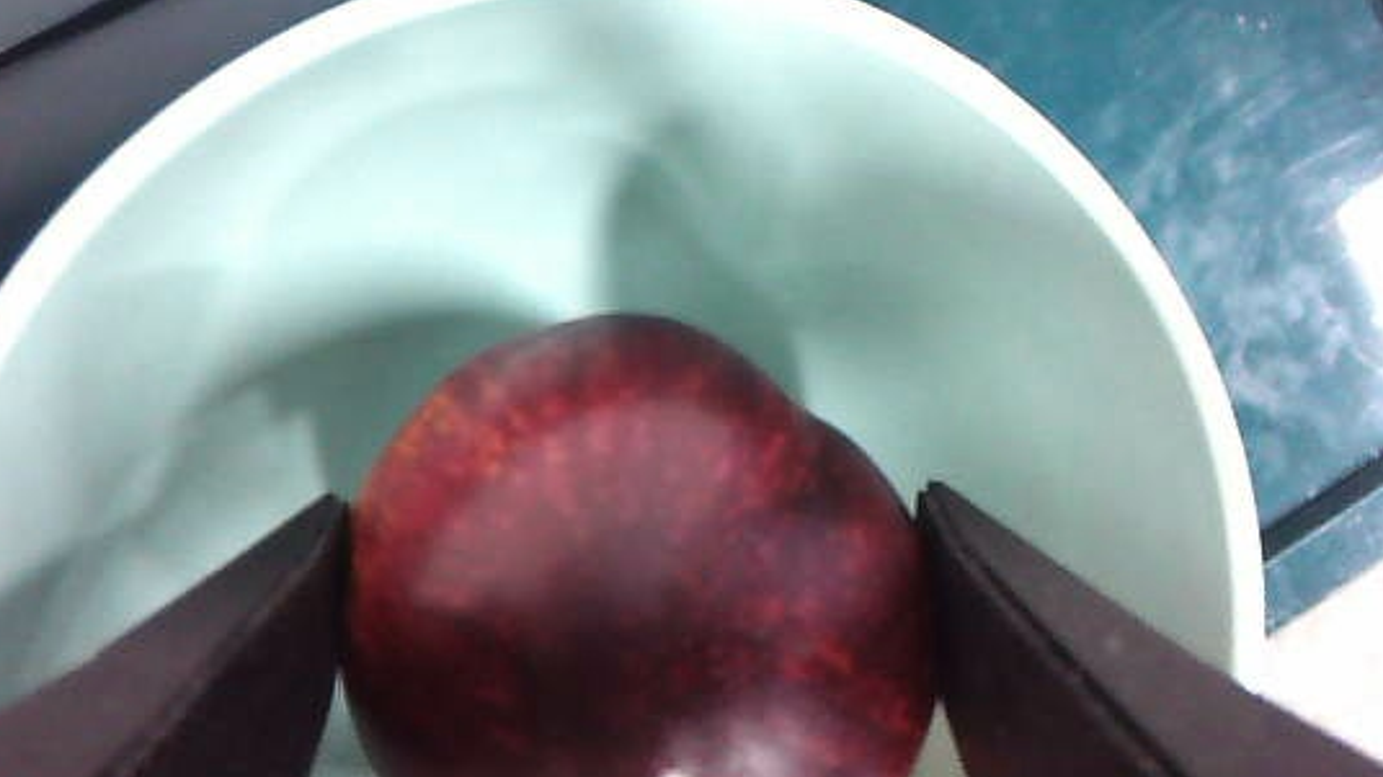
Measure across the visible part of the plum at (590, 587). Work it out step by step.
Actual span ≈ 5.2 cm
Endpoints: (349, 587), (925, 587)
Apparent span = 925 - 349 = 576 px
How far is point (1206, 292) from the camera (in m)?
0.171
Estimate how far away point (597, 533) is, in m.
0.097
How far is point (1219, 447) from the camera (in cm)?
11.3
